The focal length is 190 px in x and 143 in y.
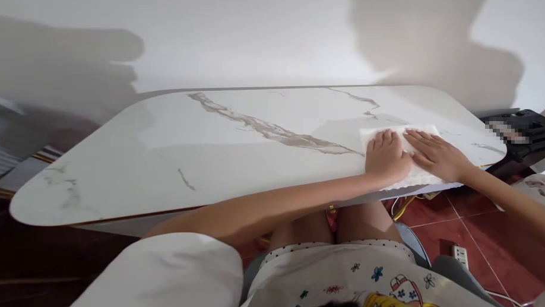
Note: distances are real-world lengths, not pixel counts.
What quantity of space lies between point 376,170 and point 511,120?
88.5cm

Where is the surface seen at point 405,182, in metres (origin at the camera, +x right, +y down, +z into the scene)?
(0.198, 0.071, 0.264)

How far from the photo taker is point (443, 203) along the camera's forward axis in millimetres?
952

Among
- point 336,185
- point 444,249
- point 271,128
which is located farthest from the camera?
point 444,249

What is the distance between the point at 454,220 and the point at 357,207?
2.976ft

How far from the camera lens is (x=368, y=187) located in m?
0.246

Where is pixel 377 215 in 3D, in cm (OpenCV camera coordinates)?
(27.4, 24.3, 50.7)

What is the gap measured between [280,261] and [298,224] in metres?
0.098

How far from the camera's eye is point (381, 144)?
0.996 ft

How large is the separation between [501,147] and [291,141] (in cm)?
46.5

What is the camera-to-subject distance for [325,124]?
42.9cm

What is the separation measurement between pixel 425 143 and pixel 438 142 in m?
0.026

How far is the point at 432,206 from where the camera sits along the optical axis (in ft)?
3.202

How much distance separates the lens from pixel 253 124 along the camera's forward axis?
19.06 inches

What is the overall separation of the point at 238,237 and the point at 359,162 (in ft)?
0.686

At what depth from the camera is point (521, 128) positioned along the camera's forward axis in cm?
40.3

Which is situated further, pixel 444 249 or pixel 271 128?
pixel 444 249

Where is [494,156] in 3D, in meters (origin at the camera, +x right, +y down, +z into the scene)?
(0.425, 0.025, 0.247)

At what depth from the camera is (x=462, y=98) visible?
535mm

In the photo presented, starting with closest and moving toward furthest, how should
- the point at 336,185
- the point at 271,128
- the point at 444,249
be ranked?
the point at 336,185 < the point at 271,128 < the point at 444,249

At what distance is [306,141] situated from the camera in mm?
403

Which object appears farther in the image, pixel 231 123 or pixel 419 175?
pixel 231 123

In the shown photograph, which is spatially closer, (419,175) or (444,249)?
(419,175)
